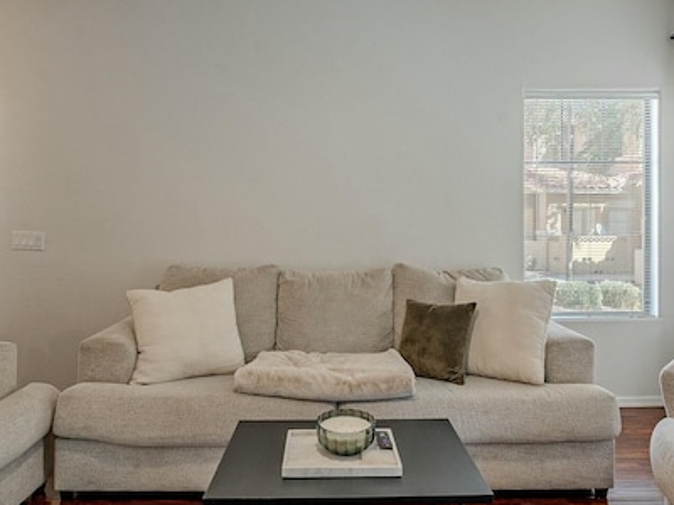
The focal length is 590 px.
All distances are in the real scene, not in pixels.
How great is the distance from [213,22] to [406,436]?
9.06 feet

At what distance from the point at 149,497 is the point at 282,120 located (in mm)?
2196

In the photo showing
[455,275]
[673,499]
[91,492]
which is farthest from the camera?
[455,275]

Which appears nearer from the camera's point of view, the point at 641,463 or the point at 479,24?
the point at 641,463

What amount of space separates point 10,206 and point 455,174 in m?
2.80

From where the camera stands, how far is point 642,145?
3.79 metres

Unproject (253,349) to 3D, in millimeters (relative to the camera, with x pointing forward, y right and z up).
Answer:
(3225, -450, -518)

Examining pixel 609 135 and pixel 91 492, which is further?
pixel 609 135

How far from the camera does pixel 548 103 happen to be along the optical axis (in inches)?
147

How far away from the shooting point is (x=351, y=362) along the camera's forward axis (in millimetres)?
2918

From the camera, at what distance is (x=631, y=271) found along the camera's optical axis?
3.84 metres

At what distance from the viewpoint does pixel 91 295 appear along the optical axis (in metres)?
3.70

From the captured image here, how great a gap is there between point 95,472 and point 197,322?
78 cm

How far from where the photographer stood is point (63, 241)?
369 centimetres

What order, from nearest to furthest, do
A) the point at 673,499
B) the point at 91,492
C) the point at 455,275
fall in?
the point at 673,499
the point at 91,492
the point at 455,275

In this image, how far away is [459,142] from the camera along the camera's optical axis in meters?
3.68

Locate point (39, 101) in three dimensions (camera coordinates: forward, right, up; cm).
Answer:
(363, -186, 95)

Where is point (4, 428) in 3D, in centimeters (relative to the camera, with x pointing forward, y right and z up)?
(227, -125, -66)

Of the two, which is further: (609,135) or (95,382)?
(609,135)

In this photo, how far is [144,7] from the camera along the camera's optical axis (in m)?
3.59

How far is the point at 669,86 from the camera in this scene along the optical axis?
3.70m

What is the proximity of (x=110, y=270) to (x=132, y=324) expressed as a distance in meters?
0.76

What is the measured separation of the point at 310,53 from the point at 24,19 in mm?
1800
